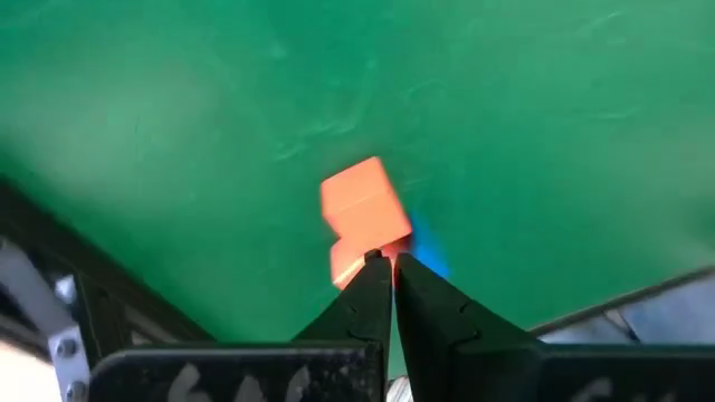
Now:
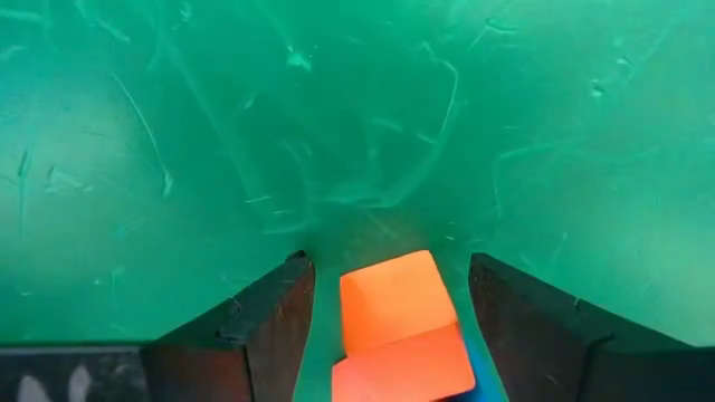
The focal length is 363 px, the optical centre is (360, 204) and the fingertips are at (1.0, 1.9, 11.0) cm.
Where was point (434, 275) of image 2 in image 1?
[378, 168]
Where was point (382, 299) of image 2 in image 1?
[349, 186]
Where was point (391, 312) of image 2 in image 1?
[351, 194]
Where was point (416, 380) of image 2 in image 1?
[373, 229]
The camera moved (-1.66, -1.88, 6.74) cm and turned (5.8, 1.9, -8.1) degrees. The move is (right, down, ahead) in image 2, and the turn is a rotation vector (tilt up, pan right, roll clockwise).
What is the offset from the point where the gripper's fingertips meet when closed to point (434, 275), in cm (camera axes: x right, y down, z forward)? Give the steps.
In image 1: (378, 168)
Lens distortion: small
Corrected for the turn = (378, 168) rotated by (-5.8, -1.9, 8.1) degrees = (368, 207)
Shift in y = 207 − 275 = -68 px
Pixels from centre = 207 − 204 = 3 px
Depth = (focal length × move down − pixels from centre × move ahead) ÷ shift = (363 × (-1.88) − 3 × 6.74) ÷ (-68) = (-682.44 − 20.22) ÷ (-68) = -702.66 ÷ (-68) = 10.3 cm
Right of the camera = (x − centre x) × depth ÷ focal length = (434 − 360) × 10.3 ÷ 363 = 2.1 cm
Down from the camera = (y − centre y) × depth ÷ focal length = (275 − 204) × 10.3 ÷ 363 = 2.0 cm
Offset = (right, down, depth) − fingertips = (2.1, 2.0, 10.3) − (1.0, 1.9, 11.0) = (1.1, 0.1, -0.7) cm
Between the fingers? yes
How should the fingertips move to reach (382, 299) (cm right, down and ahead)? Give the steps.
In image 1: (349, 186)
Lens distortion: small
Corrected for the turn = (349, 186) rotated by (-5.8, -1.9, 8.1) degrees = (337, 220)
Shift in y = 220 − 299 = -79 px
Pixels from centre = 220 − 204 = 16 px
Depth = (focal length × move down − pixels from centre × move ahead) ÷ shift = (363 × (-1.88) − 16 × 6.74) ÷ (-79) = (-682.44 − 107.84) ÷ (-79) = -790.28 ÷ (-79) = 10.0 cm
Right of the camera = (x − centre x) × depth ÷ focal length = (382 − 360) × 10.0 ÷ 363 = 0.6 cm
Down from the camera = (y − centre y) × depth ÷ focal length = (299 − 204) × 10.0 ÷ 363 = 2.6 cm
Offset = (right, down, depth) − fingertips = (0.6, 2.6, 10.0) − (1.0, 1.9, 11.0) = (-0.4, 0.7, -1.0) cm
Between the fingers? yes
